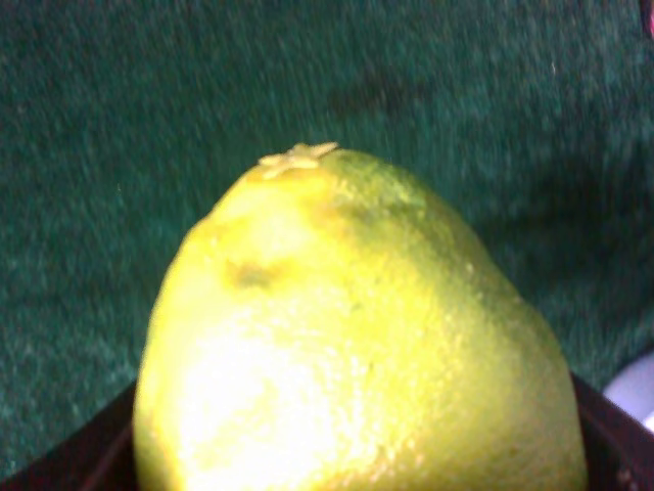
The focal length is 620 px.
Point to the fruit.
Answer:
[346,337]

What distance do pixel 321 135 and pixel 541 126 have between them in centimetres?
9.9

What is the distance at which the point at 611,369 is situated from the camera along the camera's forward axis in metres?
0.306

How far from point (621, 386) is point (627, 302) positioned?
1.57 inches

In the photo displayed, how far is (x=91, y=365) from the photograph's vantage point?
0.325 meters

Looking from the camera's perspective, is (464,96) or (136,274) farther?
(136,274)

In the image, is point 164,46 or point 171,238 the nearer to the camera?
point 164,46

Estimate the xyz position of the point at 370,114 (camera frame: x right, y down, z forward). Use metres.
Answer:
(0.017, -0.062, 0.283)

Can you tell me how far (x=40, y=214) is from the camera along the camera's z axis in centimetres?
30.6

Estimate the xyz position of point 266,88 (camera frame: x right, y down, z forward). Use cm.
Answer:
(-3.0, -7.3, 28.3)

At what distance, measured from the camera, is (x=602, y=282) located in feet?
0.970

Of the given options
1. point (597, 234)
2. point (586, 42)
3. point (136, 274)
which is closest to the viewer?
point (586, 42)

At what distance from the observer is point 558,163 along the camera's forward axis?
0.930 ft

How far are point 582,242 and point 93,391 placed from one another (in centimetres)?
25.7

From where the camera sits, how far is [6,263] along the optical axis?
313 mm

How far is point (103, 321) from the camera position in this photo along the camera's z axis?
0.318 m

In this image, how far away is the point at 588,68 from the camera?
27.2 centimetres

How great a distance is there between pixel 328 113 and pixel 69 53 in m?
0.121
